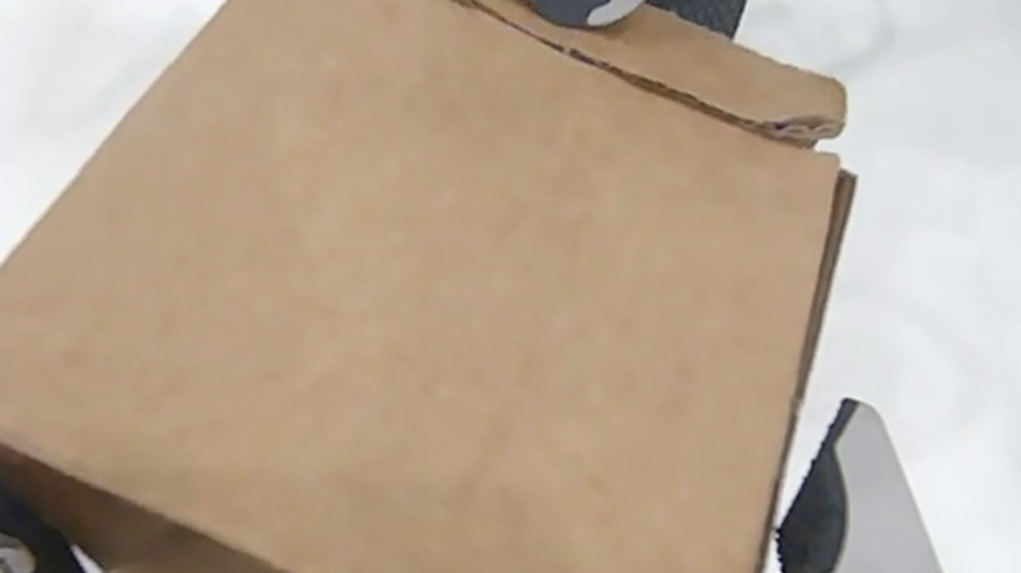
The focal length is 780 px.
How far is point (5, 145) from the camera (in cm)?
17.3
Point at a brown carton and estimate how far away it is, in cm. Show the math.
Pixel: (407, 355)
Endpoints: (86, 168), (780, 469)
Apparent size = sqrt((780 - 86)^2 + (469 - 168)^2) = 756 px
Real size: about 8.7 cm
Distance = focal length * real size / apparent size = 780 * 8.7 / 756 = 9.0 cm
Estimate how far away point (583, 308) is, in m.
0.092
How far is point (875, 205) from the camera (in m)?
0.209
